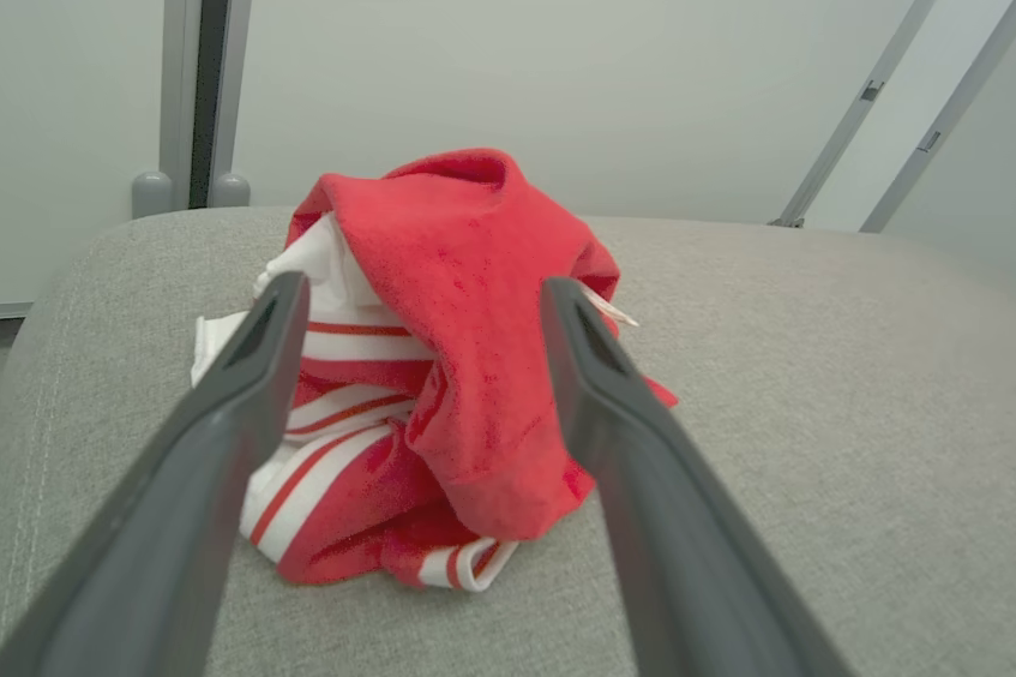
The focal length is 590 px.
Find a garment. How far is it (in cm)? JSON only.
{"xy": [362, 516], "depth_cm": 17.4}
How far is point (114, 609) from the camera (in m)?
0.05
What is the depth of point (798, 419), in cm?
30.1
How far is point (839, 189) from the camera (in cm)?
103.3
